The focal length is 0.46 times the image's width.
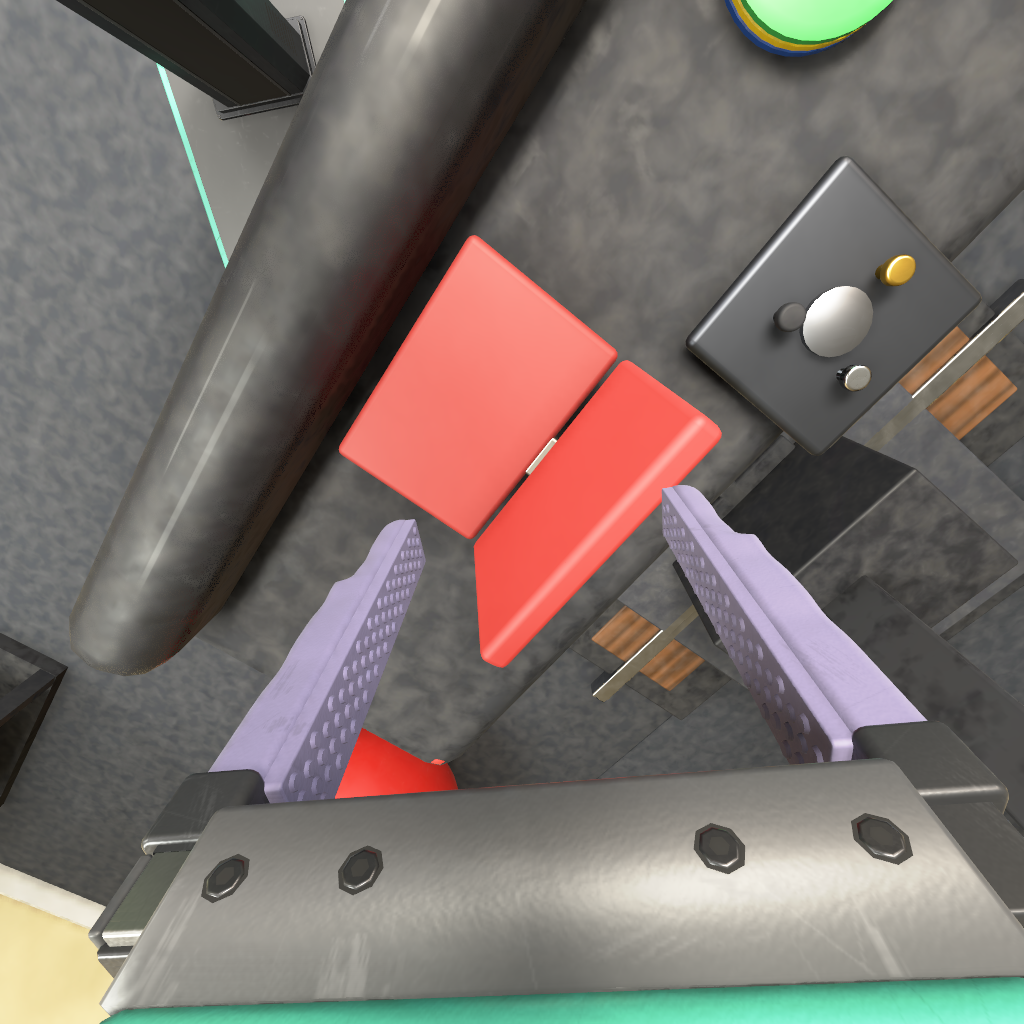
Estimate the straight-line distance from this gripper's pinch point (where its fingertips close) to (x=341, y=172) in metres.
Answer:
0.377

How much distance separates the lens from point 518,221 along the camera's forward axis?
0.533 m

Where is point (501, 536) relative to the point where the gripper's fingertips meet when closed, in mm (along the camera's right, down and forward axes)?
(-20, 20, 340)

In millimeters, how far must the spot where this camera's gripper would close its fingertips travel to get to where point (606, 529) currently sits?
206

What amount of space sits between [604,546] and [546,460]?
6.42 inches

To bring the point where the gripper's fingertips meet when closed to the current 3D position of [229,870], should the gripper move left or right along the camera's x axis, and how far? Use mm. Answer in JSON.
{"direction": "left", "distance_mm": 40}

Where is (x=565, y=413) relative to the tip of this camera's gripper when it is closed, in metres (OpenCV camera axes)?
(0.046, -0.105, 0.342)

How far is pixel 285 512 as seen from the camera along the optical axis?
0.679 m

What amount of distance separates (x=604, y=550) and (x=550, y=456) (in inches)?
6.36

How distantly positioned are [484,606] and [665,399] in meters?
0.236

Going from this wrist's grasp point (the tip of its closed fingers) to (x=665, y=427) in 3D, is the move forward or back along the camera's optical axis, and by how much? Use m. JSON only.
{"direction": "forward", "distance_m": 0.189}

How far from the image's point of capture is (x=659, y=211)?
52.4 centimetres

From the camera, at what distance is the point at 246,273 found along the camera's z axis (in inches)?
16.80

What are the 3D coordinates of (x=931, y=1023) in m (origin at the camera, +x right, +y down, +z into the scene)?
(0.030, 0.037, 0.036)

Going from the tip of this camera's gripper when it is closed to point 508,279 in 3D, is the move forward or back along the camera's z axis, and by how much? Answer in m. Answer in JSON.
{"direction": "forward", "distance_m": 0.296}

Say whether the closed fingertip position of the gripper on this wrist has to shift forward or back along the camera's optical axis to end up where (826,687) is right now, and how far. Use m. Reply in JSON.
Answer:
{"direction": "back", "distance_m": 0.090}

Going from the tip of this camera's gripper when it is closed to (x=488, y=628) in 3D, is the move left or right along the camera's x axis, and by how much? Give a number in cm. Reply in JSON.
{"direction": "left", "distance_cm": 2.9}

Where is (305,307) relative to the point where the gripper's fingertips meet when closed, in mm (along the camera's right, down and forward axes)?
(-189, -183, 266)

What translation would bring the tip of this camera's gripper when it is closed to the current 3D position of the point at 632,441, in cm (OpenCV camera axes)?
(8.4, -5.9, 21.8)

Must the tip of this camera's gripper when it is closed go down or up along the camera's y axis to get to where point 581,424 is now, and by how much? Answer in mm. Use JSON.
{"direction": "up", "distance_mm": 89}
